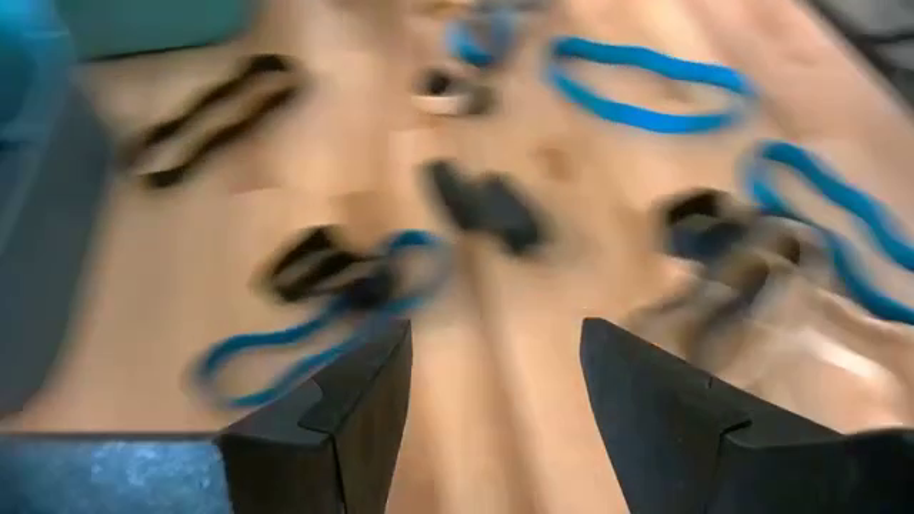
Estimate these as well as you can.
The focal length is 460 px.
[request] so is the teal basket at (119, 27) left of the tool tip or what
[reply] Yes
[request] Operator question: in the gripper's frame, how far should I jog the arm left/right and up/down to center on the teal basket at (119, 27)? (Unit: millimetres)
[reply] 289 millimetres to the left, 107 millimetres up
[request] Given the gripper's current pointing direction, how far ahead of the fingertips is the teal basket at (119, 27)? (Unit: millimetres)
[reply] 318 millimetres
